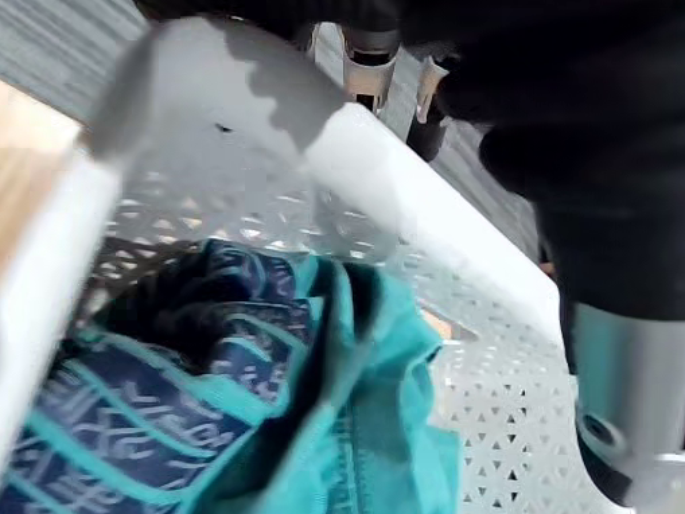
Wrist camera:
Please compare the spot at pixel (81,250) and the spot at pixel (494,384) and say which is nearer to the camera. The spot at pixel (81,250).
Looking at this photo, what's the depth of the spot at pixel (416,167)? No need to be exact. 10 centimeters.
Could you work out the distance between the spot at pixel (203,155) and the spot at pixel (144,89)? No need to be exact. 2 centimeters.
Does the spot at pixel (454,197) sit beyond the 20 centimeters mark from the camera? No.
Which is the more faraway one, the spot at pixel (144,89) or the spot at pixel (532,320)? The spot at pixel (532,320).
